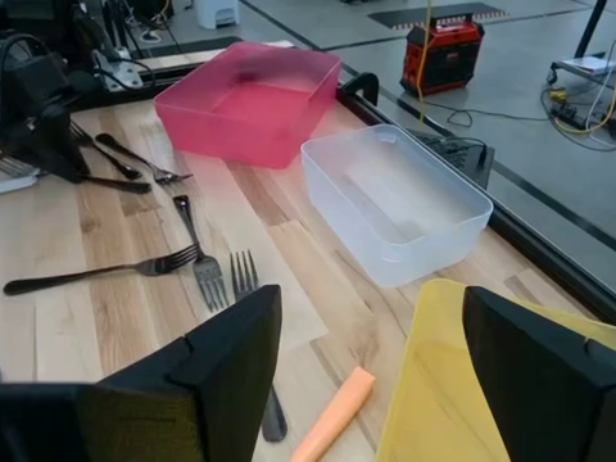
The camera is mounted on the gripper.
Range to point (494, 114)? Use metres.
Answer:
2.46 m
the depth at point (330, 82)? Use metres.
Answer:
0.62 m
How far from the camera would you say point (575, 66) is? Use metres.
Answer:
2.64 m
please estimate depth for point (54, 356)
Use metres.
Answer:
0.34 m
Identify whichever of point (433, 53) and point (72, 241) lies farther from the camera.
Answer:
point (433, 53)
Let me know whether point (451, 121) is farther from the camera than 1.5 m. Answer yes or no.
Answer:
yes
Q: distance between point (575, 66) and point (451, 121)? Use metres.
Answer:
1.07 m
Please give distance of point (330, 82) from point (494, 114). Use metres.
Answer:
2.20 m
